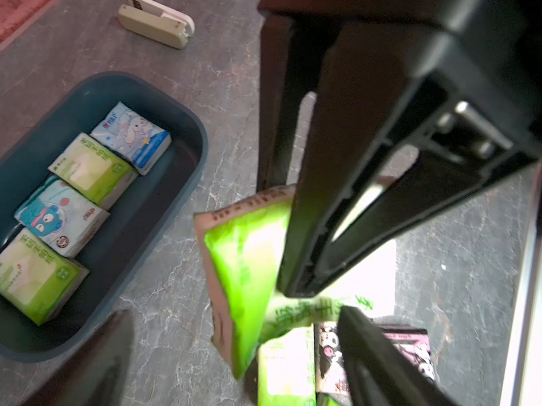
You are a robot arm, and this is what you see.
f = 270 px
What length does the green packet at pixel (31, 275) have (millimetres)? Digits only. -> 77
